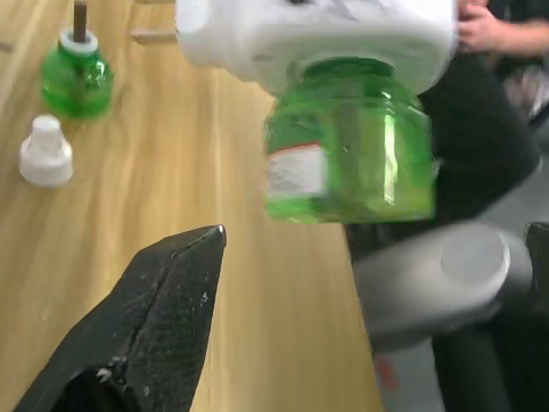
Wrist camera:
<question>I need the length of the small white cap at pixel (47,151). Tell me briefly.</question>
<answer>Around 4.3 centimetres, longest side.</answer>
